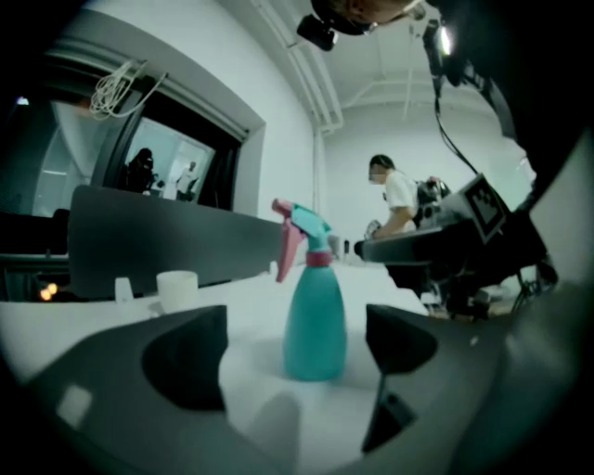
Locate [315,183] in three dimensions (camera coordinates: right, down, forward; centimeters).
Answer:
(20.7, -75.0, 180.6)

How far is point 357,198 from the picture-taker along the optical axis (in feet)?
6.13

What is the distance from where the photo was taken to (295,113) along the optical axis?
126.6 cm

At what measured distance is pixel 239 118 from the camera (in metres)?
0.73

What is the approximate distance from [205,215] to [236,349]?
0.36 m

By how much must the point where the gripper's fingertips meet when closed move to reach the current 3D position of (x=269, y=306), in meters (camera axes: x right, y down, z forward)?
(-0.080, 0.109, 0.202)

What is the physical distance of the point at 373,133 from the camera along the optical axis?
5.802 ft

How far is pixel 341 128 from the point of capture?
1.98 meters

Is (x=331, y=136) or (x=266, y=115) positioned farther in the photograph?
(x=331, y=136)

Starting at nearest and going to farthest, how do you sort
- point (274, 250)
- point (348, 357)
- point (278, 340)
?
point (348, 357) < point (278, 340) < point (274, 250)

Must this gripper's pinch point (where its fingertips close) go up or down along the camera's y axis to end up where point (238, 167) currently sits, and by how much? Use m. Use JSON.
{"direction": "up", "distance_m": 0.570}

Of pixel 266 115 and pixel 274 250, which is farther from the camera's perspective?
pixel 266 115

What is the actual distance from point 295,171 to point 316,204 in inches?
23.82

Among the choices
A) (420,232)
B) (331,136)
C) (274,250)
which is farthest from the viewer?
(331,136)

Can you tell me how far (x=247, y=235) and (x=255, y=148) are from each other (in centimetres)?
69.1

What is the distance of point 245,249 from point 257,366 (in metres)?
0.42

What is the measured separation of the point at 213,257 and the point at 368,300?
18.51 inches

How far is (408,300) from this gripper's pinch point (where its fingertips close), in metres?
0.37

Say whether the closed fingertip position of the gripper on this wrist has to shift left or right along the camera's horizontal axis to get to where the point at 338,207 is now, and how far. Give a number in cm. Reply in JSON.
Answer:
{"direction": "right", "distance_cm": 55.5}

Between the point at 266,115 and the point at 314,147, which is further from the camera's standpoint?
the point at 314,147

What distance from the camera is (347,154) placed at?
1.94 metres

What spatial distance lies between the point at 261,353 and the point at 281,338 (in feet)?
0.15

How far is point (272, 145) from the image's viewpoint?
2.983 ft

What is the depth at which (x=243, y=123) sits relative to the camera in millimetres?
790

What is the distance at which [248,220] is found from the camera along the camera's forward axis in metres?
0.51

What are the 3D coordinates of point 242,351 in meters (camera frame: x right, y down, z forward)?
(-0.081, 0.160, 0.160)

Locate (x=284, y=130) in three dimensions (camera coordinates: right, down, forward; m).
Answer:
(-0.135, -0.967, 1.063)
